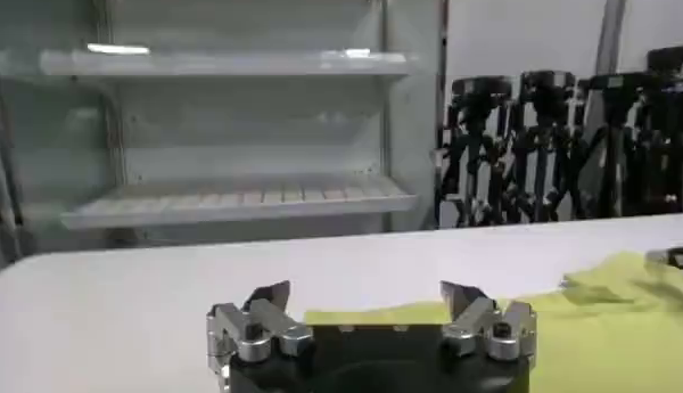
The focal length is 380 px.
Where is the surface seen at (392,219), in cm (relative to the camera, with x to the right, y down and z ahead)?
(18.0, 8.1, 134.0)

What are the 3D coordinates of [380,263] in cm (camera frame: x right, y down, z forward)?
(4.8, 8.3, 46.4)

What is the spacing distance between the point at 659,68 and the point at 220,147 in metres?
1.904

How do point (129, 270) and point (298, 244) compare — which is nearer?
point (129, 270)

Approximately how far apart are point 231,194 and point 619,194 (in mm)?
1235

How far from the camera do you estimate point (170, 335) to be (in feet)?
1.059

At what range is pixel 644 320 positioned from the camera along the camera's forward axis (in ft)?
1.086

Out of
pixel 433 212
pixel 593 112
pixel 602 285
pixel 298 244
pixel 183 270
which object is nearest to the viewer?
pixel 602 285

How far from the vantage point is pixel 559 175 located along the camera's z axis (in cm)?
136.9

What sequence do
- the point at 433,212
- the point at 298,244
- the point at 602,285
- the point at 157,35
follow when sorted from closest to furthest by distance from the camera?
the point at 602,285
the point at 298,244
the point at 433,212
the point at 157,35

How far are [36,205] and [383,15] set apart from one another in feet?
3.699

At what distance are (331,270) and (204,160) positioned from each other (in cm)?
96.1

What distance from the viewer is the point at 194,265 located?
46.3cm

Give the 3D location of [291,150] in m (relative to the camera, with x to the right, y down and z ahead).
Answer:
(-0.172, -0.158, 1.306)

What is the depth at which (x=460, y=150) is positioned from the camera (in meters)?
1.238

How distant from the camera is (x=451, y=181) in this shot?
4.215 feet

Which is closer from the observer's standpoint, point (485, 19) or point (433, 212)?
point (433, 212)

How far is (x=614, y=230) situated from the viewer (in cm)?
56.9

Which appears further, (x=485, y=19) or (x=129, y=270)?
(x=485, y=19)

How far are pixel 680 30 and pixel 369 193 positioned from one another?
68.33 inches

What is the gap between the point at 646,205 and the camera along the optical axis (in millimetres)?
1202

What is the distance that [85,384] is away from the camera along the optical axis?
0.874ft

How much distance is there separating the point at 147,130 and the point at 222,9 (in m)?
0.458
